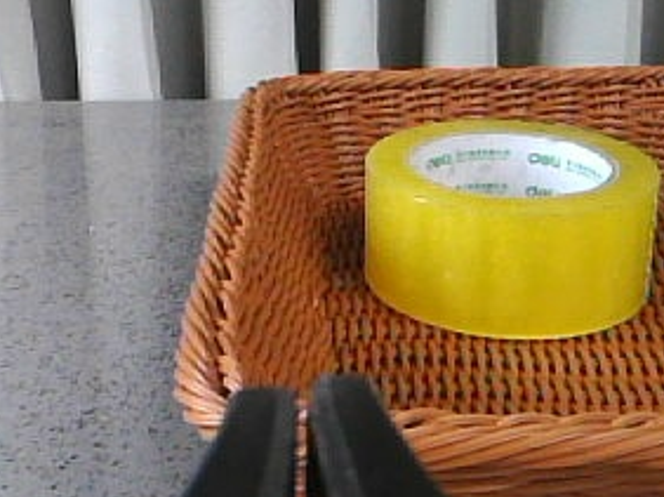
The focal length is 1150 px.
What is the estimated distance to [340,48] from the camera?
0.771 meters

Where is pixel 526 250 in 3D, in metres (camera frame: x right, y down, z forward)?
(0.067, 0.001, 0.401)

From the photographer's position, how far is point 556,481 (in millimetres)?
268

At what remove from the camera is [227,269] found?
0.343m

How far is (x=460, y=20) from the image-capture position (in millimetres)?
762

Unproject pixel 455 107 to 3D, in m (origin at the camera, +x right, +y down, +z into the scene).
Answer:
(0.060, -0.068, 0.553)

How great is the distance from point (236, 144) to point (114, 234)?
11.3 centimetres

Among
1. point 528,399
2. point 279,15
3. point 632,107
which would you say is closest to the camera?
point 528,399

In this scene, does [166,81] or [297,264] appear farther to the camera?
[166,81]

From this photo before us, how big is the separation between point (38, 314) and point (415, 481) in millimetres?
399

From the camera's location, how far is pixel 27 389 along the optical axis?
1.359 feet

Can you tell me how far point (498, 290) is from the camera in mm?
409

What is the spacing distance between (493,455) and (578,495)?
1.07 inches

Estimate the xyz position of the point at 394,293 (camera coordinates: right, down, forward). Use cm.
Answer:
(2.4, 1.7, 44.2)

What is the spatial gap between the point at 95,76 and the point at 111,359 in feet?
1.256

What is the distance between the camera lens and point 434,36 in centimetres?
77.4

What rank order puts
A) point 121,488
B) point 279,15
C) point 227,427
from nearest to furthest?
1. point 227,427
2. point 121,488
3. point 279,15

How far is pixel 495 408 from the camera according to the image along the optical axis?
384 millimetres

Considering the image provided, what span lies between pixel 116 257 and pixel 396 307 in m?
0.146

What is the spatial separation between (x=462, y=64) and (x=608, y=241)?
0.386m

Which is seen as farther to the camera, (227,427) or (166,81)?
(166,81)

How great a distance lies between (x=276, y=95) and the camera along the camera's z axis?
534 mm

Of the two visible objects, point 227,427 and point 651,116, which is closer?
point 227,427
